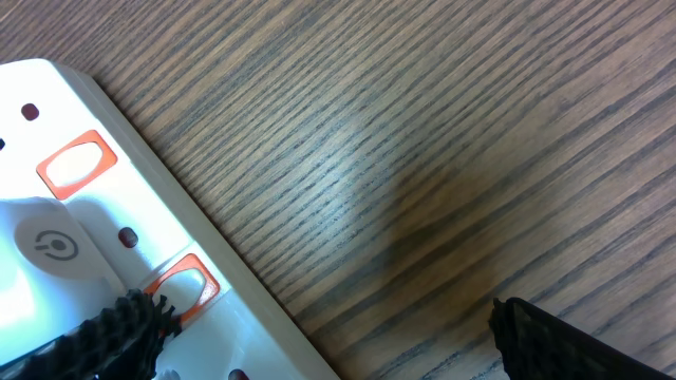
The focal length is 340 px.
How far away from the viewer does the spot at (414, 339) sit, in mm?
116 millimeters
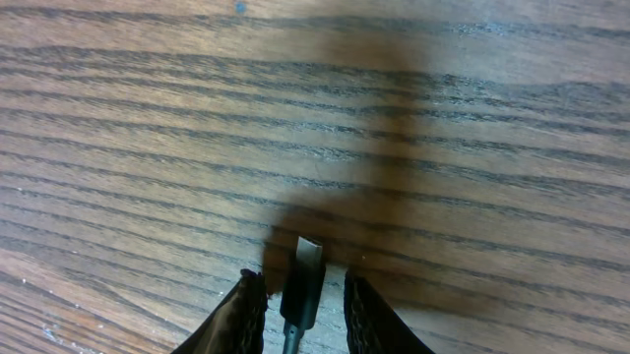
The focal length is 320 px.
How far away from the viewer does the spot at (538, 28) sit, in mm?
72 millimeters
